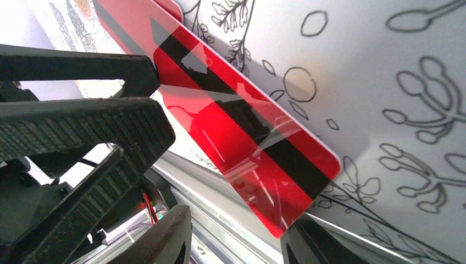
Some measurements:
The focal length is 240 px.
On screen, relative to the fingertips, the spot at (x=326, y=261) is lower.
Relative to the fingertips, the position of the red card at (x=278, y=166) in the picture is higher.
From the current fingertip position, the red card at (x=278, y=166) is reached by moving 11 mm right, 34 mm up and 14 mm back.
